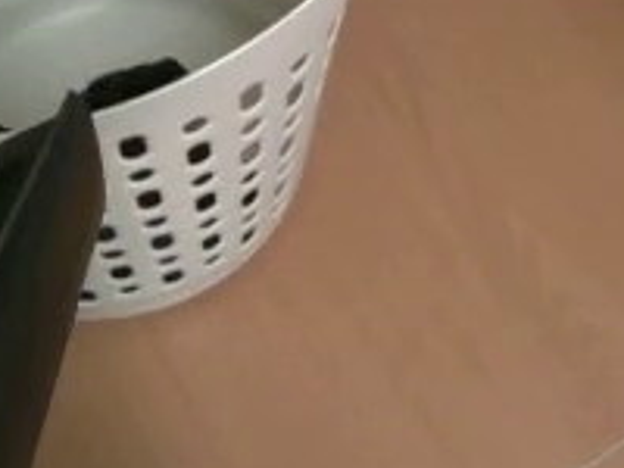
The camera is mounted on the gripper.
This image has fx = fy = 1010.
As far as I can tell, the spot at 170,1 is 35 in from the camera.
The spot at 503,304 is at a depth of 31 in.
Relative to the camera, the spot at 354,251 sits at a depth of 32 in.
